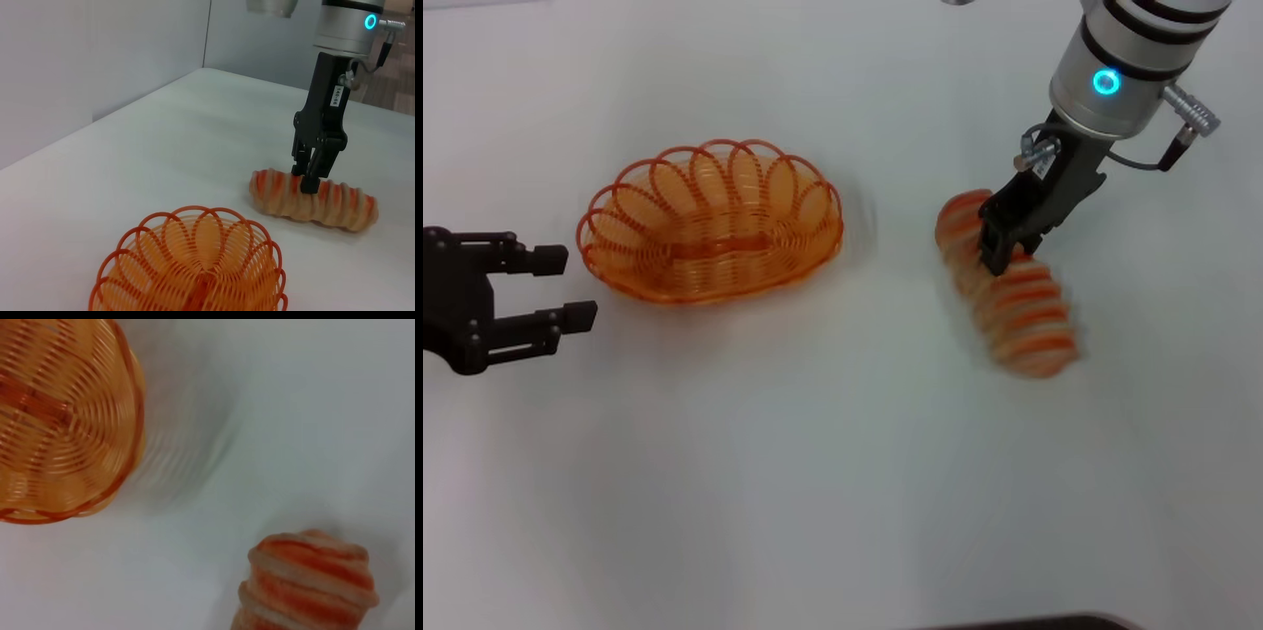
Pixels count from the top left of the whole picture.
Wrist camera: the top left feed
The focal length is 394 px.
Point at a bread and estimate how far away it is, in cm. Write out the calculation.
Position in the image: (338, 204)
Edges: (249, 187), (378, 213)
Size in the image = sqrt((378 - 249)**2 + (213 - 187)**2) = 132 px
Real size ~ 13.6 cm
Distance = focal length * real size / size in the image = 394 * 13.6 / 132 = 40.6 cm
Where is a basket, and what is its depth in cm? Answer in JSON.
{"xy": [194, 258], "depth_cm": 34.9}
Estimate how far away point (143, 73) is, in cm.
67.7
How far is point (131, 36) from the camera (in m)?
0.609
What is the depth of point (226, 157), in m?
0.544
